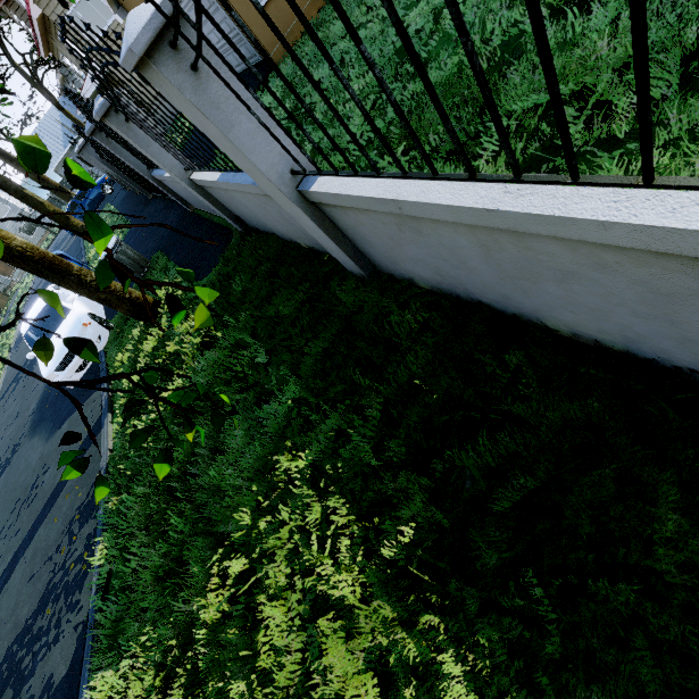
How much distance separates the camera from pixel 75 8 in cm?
1756

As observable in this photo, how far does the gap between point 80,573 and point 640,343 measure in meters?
6.83

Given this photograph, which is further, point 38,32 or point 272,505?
point 38,32

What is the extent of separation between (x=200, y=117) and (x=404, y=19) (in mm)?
5122

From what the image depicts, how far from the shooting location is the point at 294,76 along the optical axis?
7970mm

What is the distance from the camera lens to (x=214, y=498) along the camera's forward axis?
12.5 feet

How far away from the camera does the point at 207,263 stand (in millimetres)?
7084

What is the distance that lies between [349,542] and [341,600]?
352 mm

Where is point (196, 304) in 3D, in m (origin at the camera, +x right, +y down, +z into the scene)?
(-2.66, -0.79, 6.30)

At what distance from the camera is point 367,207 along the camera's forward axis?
246cm

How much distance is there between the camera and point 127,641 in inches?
152

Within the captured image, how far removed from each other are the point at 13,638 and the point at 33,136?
25.2ft

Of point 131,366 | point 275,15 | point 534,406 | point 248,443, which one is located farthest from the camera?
point 275,15

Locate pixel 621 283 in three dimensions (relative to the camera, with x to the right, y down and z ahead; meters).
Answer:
(1.18, -0.29, 1.57)

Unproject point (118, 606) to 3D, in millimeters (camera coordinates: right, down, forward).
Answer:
(-2537, 2821, 4034)

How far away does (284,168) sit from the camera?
290 cm

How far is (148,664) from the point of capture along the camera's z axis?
3.26 m

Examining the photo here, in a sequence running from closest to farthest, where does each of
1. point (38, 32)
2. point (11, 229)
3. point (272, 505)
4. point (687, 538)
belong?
point (687, 538), point (272, 505), point (38, 32), point (11, 229)

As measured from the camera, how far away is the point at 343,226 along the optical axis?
322 cm

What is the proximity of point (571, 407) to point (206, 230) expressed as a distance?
787cm

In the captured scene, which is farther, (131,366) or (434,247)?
(131,366)

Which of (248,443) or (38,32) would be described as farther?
(38,32)

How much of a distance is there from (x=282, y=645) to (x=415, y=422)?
1777 millimetres
